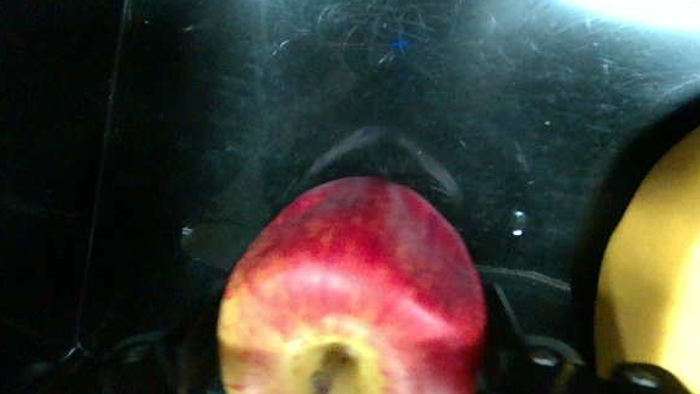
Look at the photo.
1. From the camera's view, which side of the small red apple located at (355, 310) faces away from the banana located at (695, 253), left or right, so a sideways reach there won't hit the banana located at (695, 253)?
left
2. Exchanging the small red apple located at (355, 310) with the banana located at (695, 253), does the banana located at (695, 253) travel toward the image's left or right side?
left
